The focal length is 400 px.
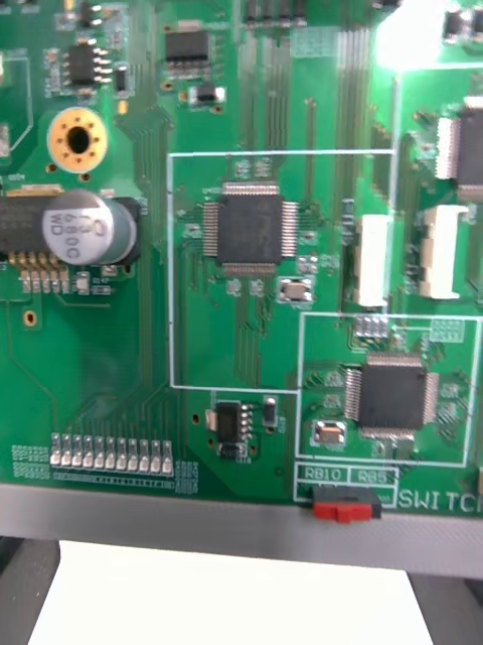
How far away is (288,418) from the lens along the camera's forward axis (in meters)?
0.06

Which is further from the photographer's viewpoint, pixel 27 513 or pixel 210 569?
pixel 210 569

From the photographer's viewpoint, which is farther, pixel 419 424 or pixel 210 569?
pixel 210 569

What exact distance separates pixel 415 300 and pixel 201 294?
0.03 m

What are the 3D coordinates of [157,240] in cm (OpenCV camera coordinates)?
(-1.2, -1.3, 6.1)

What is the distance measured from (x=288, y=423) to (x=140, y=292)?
0.103ft

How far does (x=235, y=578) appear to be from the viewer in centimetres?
23.5

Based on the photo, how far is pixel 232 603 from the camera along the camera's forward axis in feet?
0.78

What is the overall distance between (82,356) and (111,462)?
19 mm

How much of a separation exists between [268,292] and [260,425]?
21 mm

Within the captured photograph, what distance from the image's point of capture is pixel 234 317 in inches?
2.43

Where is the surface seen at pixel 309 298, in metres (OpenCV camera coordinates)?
(0.011, -0.004, 0.060)

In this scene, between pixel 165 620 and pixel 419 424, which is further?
pixel 165 620

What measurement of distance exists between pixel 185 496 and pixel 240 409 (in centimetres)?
1.9

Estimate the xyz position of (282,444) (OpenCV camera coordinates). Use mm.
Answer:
(7, 20, 64)

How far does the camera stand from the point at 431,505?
0.06m

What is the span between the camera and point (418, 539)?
0.211 feet

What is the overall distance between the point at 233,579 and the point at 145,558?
55mm

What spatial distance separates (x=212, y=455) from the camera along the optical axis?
6.6 cm

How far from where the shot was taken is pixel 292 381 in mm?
62

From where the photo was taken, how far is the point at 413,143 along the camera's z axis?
0.181 feet
